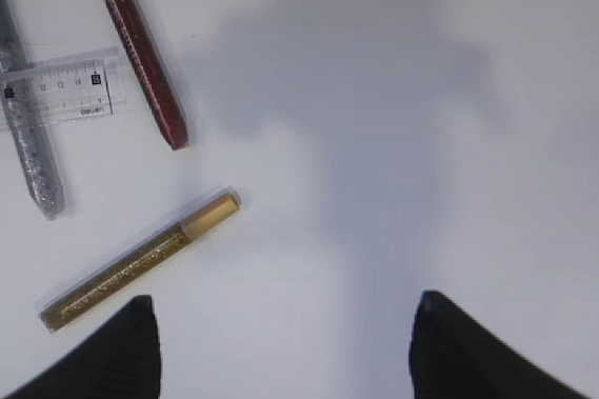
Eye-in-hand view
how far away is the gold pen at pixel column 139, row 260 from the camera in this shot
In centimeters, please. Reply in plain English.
The gold pen at pixel column 139, row 260 has a depth from the camera of 28.9cm.

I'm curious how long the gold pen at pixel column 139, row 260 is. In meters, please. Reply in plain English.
The maximum extent of the gold pen at pixel column 139, row 260 is roughly 0.131m.

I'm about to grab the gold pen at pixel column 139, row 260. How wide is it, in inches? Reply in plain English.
The true width of the gold pen at pixel column 139, row 260 is 0.6in.

